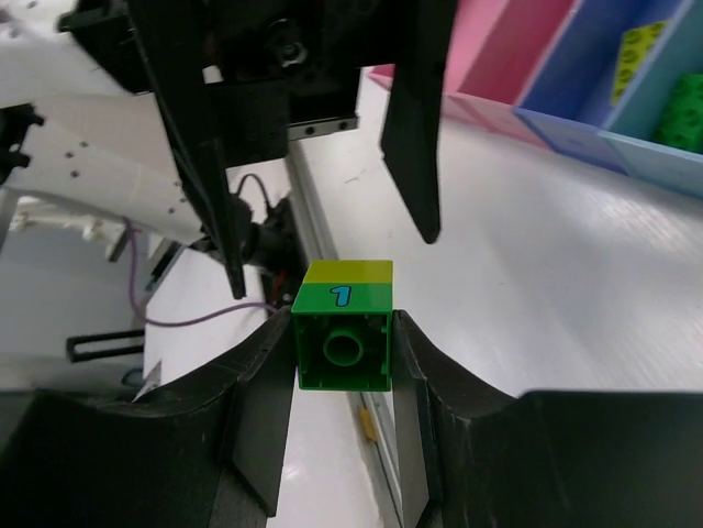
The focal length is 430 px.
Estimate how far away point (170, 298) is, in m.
0.988
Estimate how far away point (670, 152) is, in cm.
23.6
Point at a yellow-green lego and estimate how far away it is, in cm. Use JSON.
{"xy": [343, 307], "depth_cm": 13.6}
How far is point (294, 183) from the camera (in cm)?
68.4
